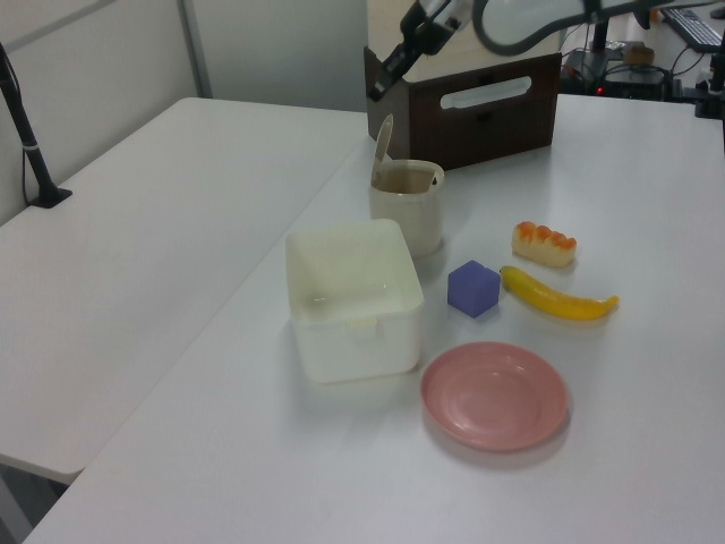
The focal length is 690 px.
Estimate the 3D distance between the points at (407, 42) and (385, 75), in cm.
6.0
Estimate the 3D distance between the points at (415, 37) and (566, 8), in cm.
25.0
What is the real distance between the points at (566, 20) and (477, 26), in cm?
11.3
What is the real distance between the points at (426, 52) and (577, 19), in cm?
25.4
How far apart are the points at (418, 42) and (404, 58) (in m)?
0.031
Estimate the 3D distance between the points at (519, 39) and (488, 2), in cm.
5.9
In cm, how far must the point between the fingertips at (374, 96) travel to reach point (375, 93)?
1.8
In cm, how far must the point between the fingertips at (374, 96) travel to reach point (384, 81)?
6.0
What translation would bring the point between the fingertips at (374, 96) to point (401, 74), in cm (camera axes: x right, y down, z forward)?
4.2, -2.0, -6.1
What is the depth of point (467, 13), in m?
0.985
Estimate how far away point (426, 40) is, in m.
1.024
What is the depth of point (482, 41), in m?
0.919
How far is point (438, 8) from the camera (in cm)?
98.2
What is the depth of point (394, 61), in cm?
104.8
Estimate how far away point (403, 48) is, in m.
1.042
